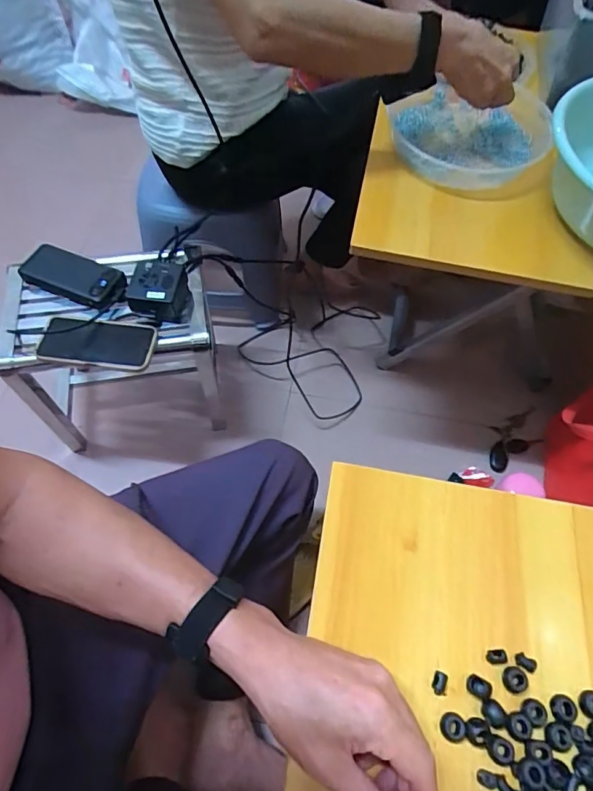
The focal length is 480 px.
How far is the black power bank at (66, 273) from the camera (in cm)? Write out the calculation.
Edges: (24, 261), (123, 297)
Real span: about 16.8 cm
Span in pixels = sqrt((123 - 24)^2 + (297 - 261)^2) = 105 px
Distance = focal length * real span / span in pixels = 480 * 16.8 / 105 = 76.8 cm
